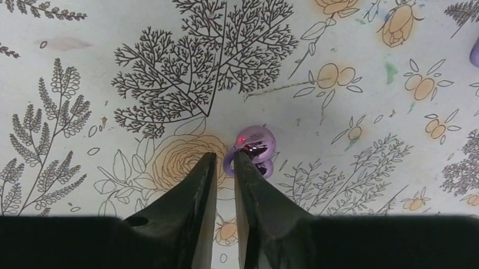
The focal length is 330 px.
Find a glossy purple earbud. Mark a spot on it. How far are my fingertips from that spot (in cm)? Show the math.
Where the fingertips would meet: at (224, 160), depth ≈ 14.9 cm
Glossy purple earbud: at (256, 139), depth ≈ 16.0 cm
Forward = object depth - fingertip depth = 16.0 - 14.9 = 1.1 cm
Right of the fingertips ≈ 1.5 cm
Down from the fingertips ≈ -0.9 cm
Straight-line distance = √(forward² + right² + down²) = √(1.1² + 1.5² + (-0.9)²) = 2.1 cm
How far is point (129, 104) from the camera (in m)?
0.14
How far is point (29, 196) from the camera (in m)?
0.15
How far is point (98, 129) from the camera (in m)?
0.14
